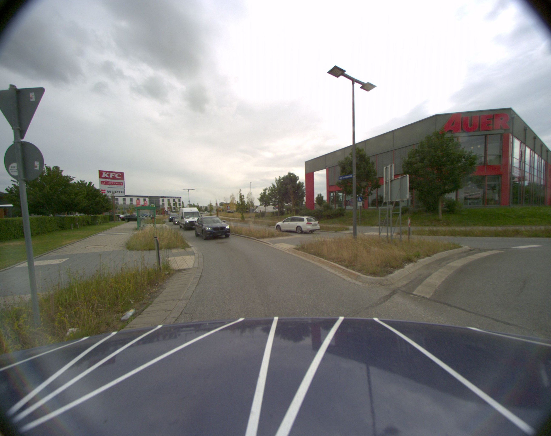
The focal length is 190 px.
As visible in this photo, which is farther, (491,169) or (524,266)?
(491,169)

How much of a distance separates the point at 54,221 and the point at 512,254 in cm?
3099

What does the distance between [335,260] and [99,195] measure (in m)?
35.6

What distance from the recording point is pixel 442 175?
683 inches

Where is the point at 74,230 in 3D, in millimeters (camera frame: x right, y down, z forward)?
(-20762, 1019, 19894)

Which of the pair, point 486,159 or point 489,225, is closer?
point 489,225

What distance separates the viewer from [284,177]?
33.5m

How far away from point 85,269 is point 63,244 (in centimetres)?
750

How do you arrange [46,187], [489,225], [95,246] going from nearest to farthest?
[95,246] < [489,225] < [46,187]

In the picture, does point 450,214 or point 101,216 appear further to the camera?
point 101,216

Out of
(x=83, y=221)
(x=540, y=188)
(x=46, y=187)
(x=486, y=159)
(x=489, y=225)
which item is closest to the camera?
(x=489, y=225)

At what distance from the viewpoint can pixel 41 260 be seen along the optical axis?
796cm

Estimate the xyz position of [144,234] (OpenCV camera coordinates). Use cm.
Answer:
(-989, 108, 1443)

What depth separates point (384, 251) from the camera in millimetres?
7162

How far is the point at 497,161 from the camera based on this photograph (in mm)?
22232

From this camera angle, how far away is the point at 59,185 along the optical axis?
19.4 meters

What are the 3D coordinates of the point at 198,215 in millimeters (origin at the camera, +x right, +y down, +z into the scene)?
(-9705, -567, 23885)

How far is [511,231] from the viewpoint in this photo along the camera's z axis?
1207 centimetres

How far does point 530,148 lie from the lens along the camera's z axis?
90.8ft

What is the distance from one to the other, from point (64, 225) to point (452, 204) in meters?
39.0

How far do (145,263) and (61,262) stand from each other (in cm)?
345

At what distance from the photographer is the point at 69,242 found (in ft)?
40.5

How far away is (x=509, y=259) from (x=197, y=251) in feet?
41.8
